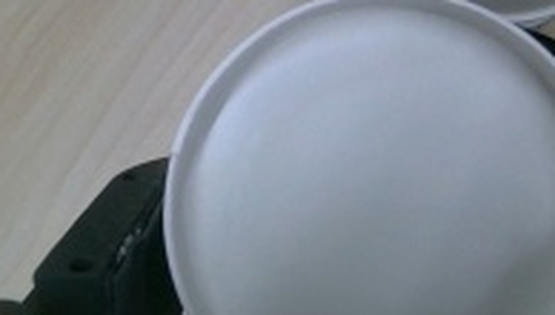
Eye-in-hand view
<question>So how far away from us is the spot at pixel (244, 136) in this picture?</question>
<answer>7.8 centimetres.</answer>
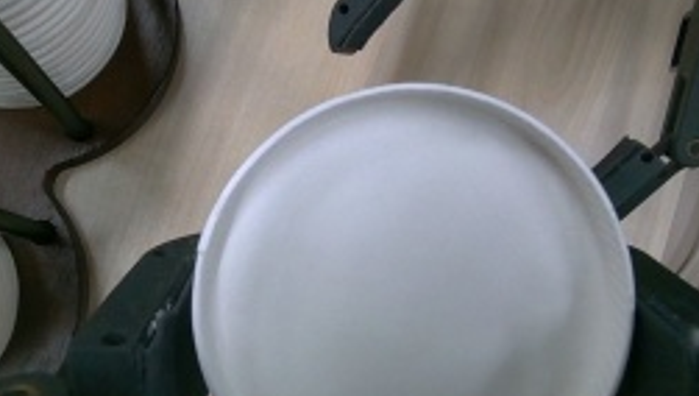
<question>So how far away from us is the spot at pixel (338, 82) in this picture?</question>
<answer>24.3 centimetres.</answer>
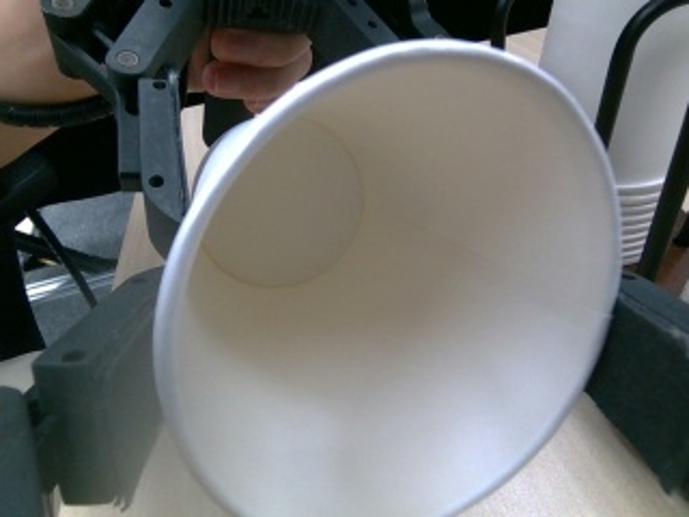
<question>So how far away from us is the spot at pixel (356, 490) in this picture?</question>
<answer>7.9 centimetres.</answer>
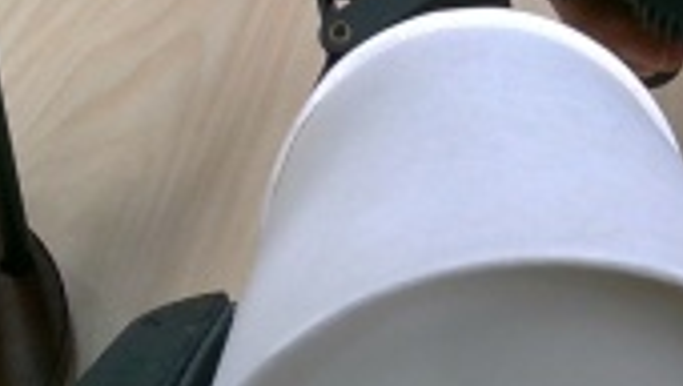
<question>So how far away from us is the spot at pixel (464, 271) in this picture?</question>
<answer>6.1 centimetres.</answer>
